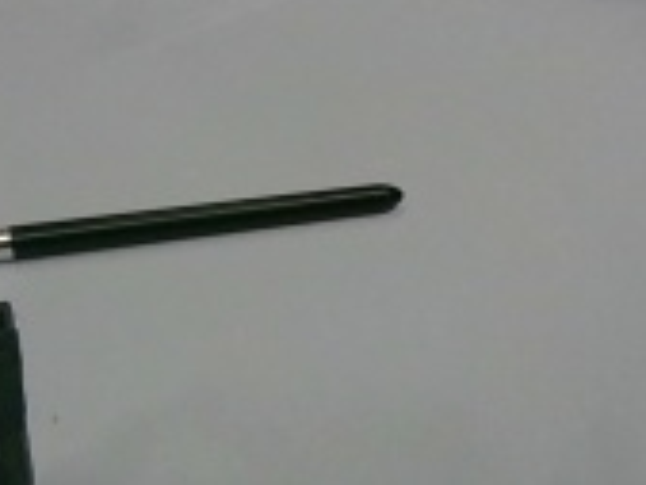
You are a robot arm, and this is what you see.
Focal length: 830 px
> Along the optical axis, what's the offset from the surface at (162, 387) to the brush located at (82, 238)? Reply in plain English.
The brush located at (82, 238) is farther by 1.2 in.
> Report the point-to-point distance between the brush located at (82, 238) and the surface at (219, 97). Reply in plain English.
About 3.3 in.
> Tell me the distance between the surface at (43, 318) and the surface at (36, 265). Reply in plain English.
My estimate is 0.7 in.
> Distance from camera: which is greater, the surface at (219, 97) or the surface at (479, 334)? Reply in plain English.
The surface at (219, 97) is further away.
> Need depth of the surface at (609, 158) from the camera. Reply in plain English.
Looks like 10.6 in.
> What's the camera's distance to the surface at (97, 223)? Reply in plain English.
The depth is 8.2 in.
> Where along the depth axis is the surface at (43, 318), counting from the camera? Reply in plain English.
Its depth is about 7.4 in.
